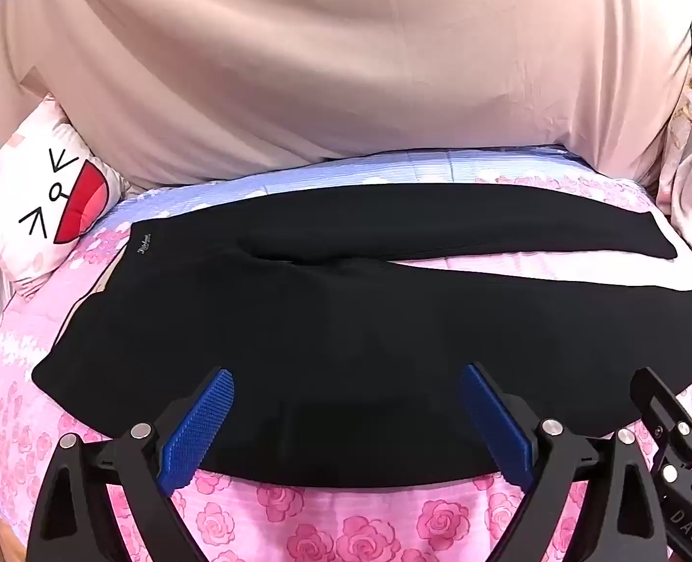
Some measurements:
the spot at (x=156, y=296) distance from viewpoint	26 cm
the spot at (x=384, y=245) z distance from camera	29 cm
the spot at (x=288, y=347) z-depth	22 cm
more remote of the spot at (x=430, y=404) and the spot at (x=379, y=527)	the spot at (x=430, y=404)
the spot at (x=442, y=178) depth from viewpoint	42 cm
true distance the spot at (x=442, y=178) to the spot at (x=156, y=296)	42 cm
